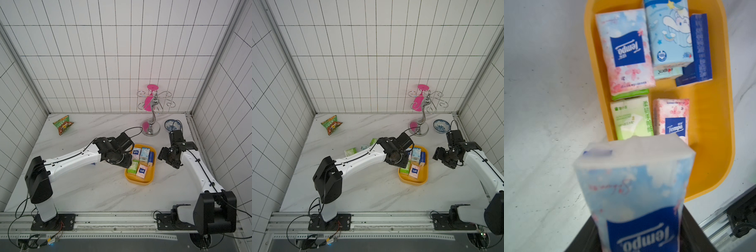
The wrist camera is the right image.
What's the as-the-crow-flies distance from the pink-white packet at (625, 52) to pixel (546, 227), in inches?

10 in.

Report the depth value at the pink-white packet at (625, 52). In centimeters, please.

14 cm.

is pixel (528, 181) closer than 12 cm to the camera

Nope.

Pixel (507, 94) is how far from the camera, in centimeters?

18 cm.

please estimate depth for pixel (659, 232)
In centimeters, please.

6 cm.

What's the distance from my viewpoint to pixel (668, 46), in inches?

6 in.

